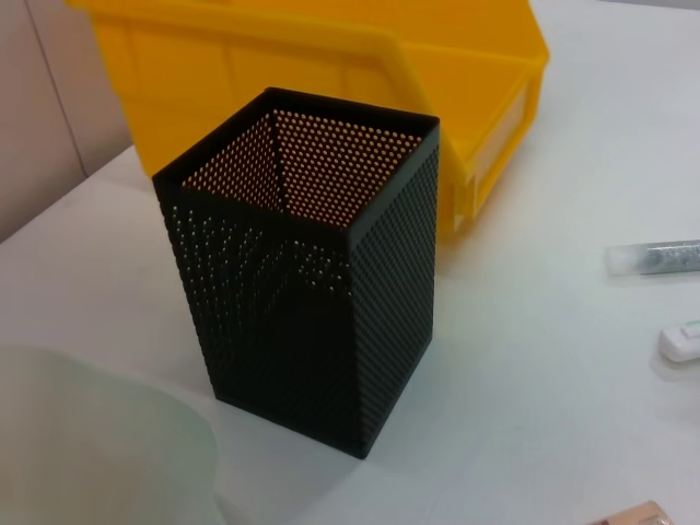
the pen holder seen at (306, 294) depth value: 20.8 cm
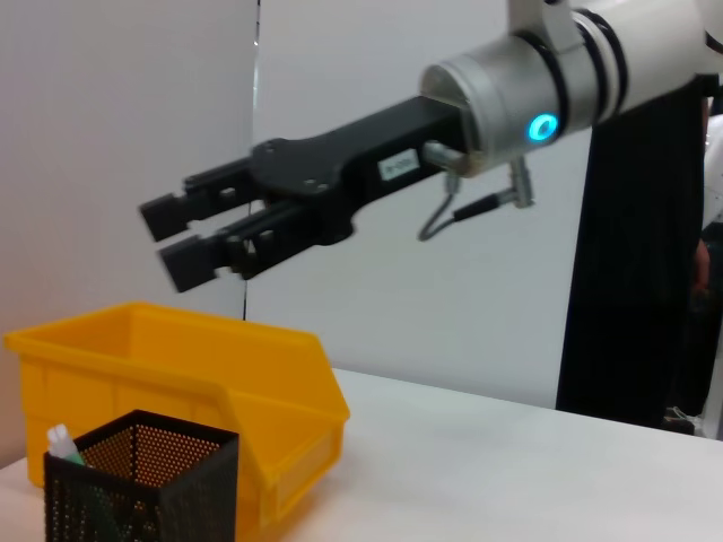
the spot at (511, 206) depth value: 78.0 cm
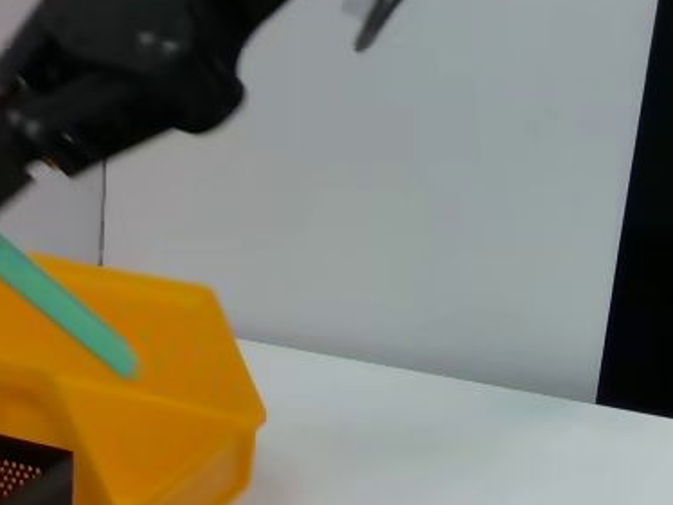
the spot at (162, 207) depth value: 85.9 cm
